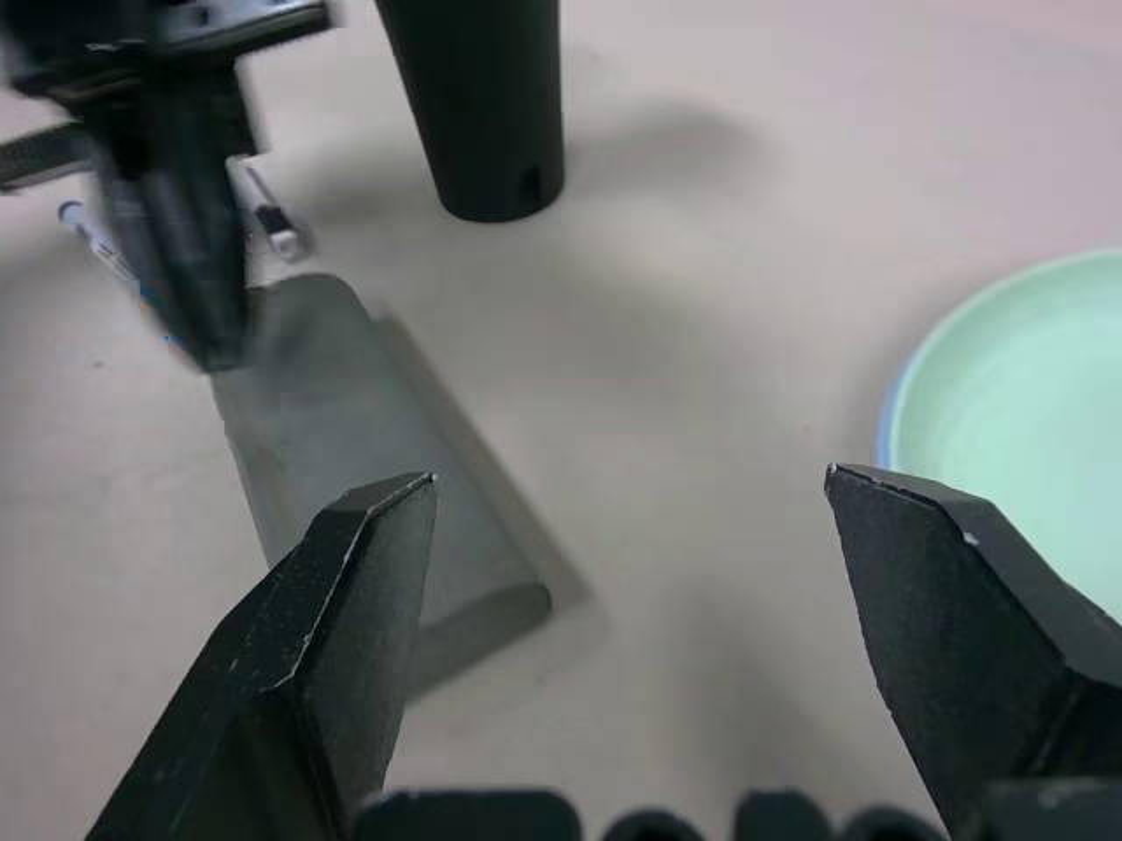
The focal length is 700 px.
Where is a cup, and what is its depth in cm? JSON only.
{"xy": [474, 107], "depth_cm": 25.4}
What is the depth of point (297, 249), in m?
0.30
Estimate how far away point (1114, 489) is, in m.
0.19
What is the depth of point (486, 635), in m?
0.17
